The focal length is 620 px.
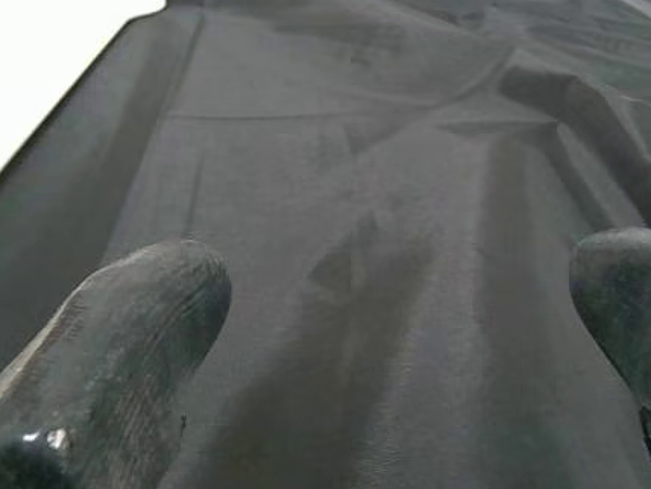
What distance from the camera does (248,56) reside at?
0.386 m

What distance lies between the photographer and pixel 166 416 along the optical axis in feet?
0.254

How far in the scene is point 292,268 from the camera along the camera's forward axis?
0.757ft

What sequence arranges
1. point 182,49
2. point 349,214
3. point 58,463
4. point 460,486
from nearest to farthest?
1. point 58,463
2. point 460,486
3. point 349,214
4. point 182,49

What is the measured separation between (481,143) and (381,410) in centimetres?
17.0

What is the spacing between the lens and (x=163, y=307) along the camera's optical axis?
0.256 ft

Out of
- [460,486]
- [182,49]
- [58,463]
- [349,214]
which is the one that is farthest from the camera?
[182,49]

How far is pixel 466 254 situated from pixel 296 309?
7.0 centimetres

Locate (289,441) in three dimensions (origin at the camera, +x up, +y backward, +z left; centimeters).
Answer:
(-5.3, -17.0, 1.0)

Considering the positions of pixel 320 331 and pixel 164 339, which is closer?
pixel 164 339

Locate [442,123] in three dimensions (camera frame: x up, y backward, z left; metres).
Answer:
(0.064, -0.321, -0.062)

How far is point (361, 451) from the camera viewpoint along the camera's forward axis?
0.547 feet

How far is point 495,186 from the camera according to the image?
27.3 cm

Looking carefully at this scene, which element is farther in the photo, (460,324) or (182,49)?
(182,49)

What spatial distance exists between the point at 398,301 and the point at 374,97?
16.3 centimetres

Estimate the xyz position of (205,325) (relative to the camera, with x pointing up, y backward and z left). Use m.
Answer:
(-0.011, -0.088, 0.017)

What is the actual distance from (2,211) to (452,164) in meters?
0.193

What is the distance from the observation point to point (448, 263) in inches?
9.09

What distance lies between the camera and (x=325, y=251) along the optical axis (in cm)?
23.9

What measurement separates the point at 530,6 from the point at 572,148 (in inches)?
9.15

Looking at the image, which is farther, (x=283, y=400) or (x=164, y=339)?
(x=283, y=400)

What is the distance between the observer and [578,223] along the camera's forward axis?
25.3 centimetres
